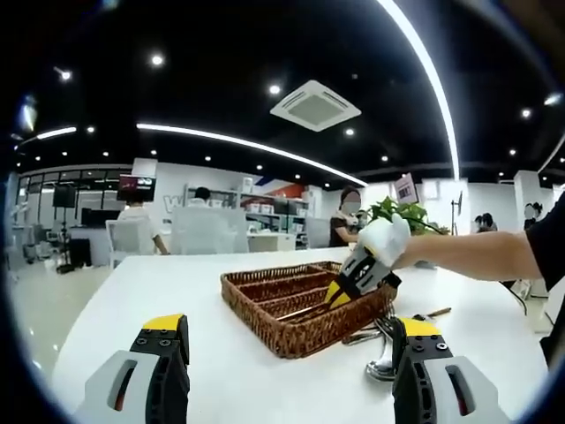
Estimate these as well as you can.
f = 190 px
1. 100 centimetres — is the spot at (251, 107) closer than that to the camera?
no
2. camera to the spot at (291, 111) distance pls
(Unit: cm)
214.4 centimetres
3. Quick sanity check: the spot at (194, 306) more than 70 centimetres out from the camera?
no
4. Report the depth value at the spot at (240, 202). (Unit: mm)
4150 millimetres
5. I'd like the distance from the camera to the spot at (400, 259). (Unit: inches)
11.7 inches
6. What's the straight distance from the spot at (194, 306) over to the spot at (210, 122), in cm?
318.2 centimetres
